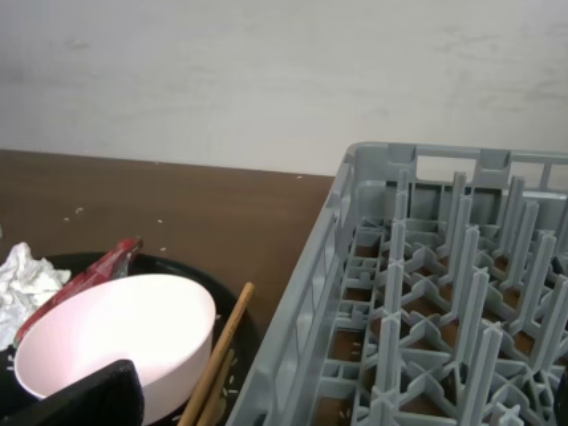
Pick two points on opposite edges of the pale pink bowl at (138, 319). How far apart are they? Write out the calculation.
Real size ≈ 11.8 cm
Edges: (40, 319), (206, 362)
Size in pixels = √((206 − 40)² + (362 − 319)²) = 171 px
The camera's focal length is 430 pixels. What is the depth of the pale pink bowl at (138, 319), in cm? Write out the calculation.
Distance = focal length × real size ÷ size in pixels = 430 × 11.8 ÷ 171 = 29.7 cm
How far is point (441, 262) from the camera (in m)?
0.430
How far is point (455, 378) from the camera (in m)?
0.293
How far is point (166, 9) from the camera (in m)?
0.583
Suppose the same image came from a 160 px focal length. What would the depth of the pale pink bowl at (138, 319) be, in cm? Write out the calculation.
Distance = focal length × real size ÷ size in pixels = 160 × 11.8 ÷ 171 = 11.0 cm
